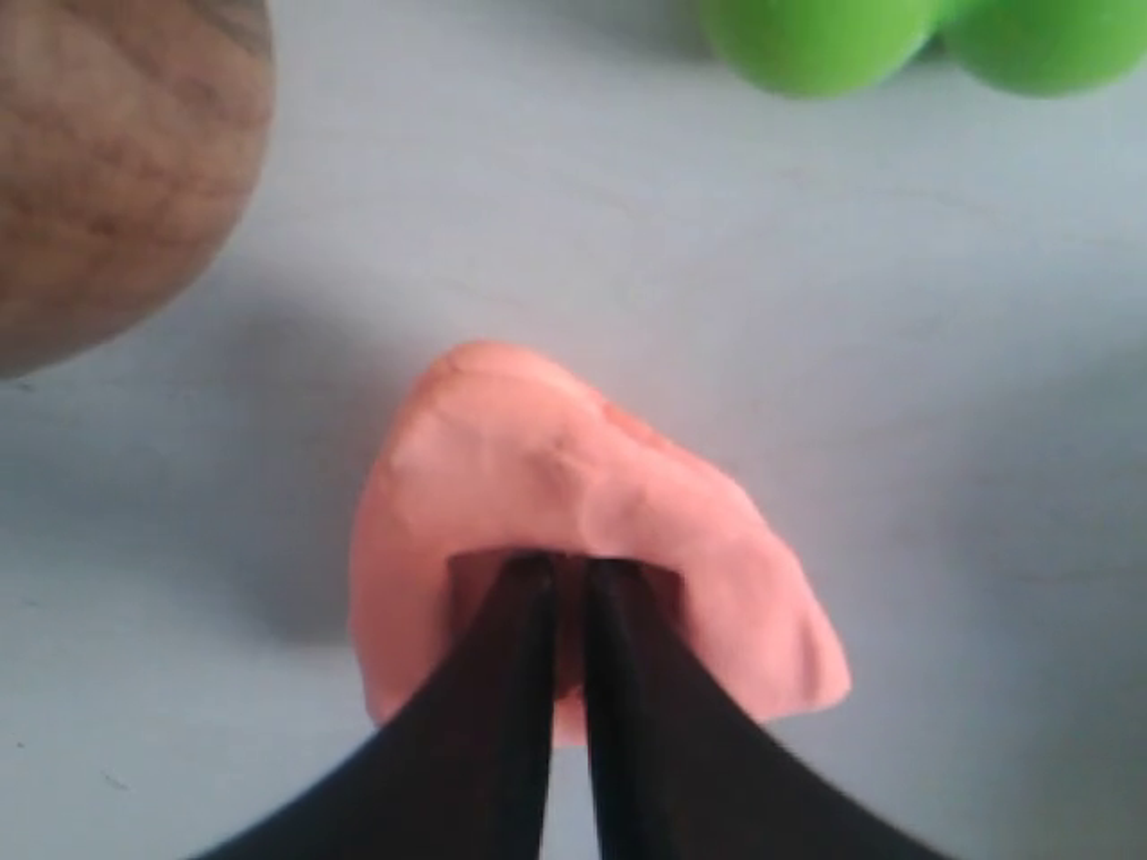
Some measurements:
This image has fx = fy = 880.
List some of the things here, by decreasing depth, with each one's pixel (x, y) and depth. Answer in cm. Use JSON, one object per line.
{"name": "green plastic toy", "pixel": [791, 47], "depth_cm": 10.2}
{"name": "brown round object", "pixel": [133, 133], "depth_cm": 8.0}

